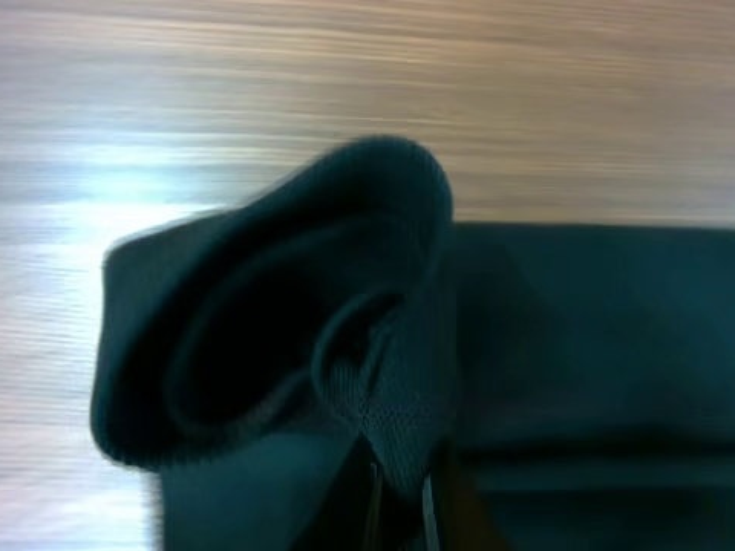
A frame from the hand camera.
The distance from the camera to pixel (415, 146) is 196 millimetres.
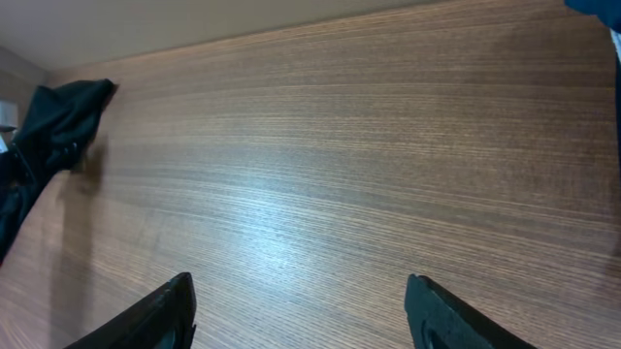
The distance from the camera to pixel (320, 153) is 331 millimetres.
